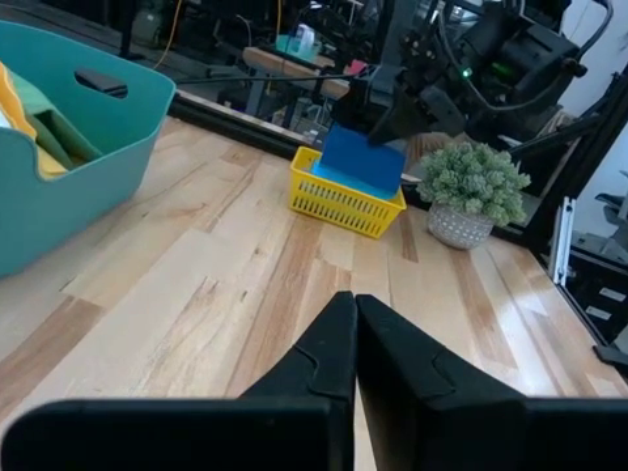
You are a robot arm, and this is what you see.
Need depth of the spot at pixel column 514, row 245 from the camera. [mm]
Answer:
773
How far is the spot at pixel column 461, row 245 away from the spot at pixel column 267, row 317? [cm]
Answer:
38
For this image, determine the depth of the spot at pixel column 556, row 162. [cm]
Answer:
73
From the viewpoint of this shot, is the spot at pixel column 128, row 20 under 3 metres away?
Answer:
no
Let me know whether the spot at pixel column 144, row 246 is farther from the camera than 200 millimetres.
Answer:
yes
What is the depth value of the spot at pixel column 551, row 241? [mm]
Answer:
736
